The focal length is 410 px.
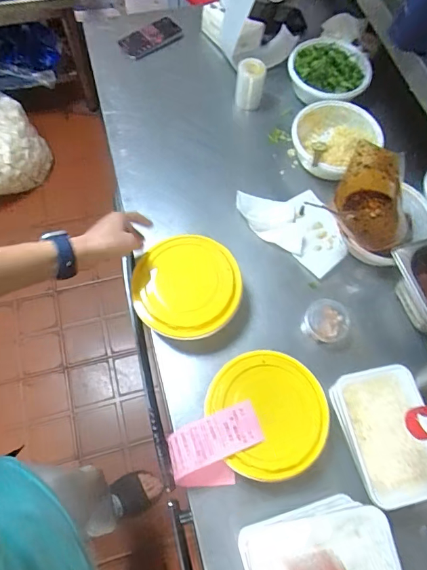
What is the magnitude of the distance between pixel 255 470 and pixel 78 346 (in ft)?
3.459

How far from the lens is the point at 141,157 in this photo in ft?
2.645

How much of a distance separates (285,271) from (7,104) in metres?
1.425

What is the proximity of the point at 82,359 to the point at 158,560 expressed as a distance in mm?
668

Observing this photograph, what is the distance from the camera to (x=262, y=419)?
556 millimetres

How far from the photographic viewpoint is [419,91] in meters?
0.629

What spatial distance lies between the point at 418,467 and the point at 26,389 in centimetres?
124.4

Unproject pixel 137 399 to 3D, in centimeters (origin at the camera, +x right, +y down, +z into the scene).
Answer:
(-26.0, 39.0, 138.5)

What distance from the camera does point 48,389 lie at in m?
1.388

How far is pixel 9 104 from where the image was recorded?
1.579 metres

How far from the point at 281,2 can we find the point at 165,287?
2.867ft

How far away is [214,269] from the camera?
629 millimetres

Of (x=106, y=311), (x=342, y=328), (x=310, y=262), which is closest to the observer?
(x=342, y=328)

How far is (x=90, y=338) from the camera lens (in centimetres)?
145.7

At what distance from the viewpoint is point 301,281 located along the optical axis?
2.387 ft

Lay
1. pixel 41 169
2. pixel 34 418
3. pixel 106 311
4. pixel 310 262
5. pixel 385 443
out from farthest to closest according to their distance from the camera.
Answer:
pixel 41 169, pixel 106 311, pixel 34 418, pixel 310 262, pixel 385 443

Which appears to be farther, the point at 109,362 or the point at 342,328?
the point at 109,362

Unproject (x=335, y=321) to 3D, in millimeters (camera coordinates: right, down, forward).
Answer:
(196, 58, 654)

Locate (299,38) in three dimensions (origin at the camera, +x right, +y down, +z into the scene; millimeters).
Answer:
(187, -534, 879)

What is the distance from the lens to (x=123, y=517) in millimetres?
1232

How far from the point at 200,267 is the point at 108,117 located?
1.385ft

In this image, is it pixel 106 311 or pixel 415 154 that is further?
pixel 106 311
